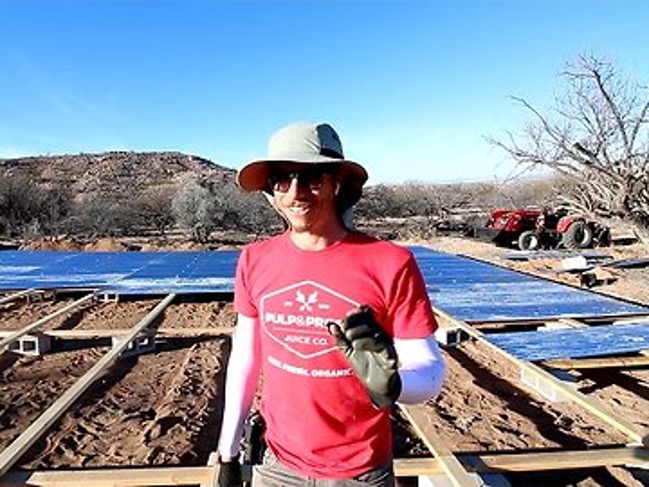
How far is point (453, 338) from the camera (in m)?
5.58
